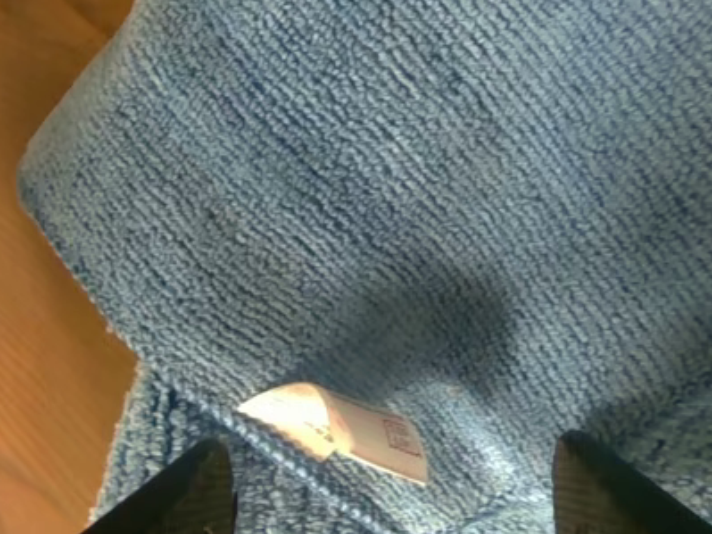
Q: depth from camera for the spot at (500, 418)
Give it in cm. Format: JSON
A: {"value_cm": 11.0}
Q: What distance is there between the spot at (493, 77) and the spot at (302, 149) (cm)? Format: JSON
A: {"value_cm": 3.5}
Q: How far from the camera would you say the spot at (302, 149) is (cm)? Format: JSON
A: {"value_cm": 10.3}
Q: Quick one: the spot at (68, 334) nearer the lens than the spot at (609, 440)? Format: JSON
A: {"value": false}
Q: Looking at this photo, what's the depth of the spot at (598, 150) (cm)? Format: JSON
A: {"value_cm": 9.5}
